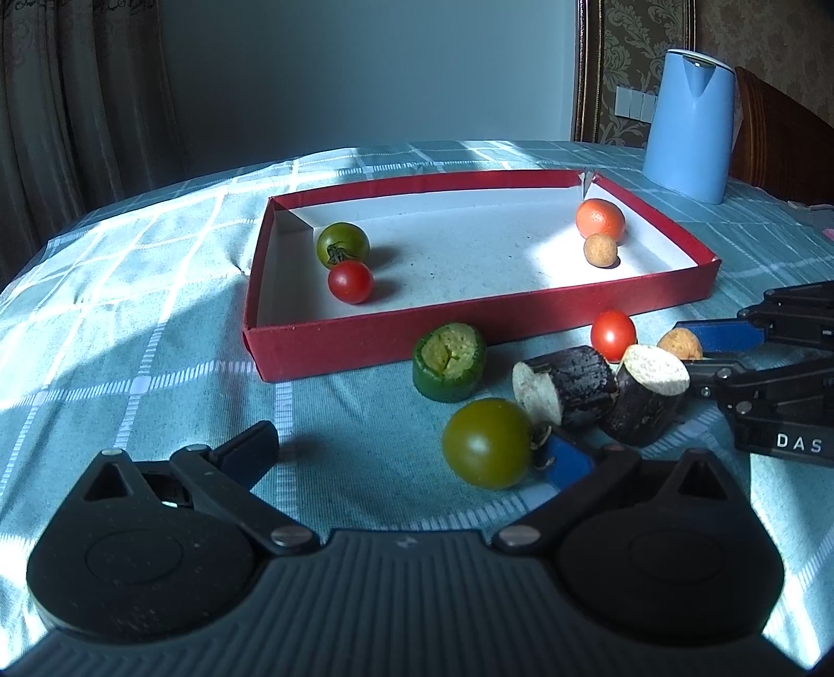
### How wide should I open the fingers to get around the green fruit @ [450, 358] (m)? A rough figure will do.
around 0.03 m

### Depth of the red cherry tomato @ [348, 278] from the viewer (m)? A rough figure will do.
around 0.22 m

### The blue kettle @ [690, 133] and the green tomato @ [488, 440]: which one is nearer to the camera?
the green tomato

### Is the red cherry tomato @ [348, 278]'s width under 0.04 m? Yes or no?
yes

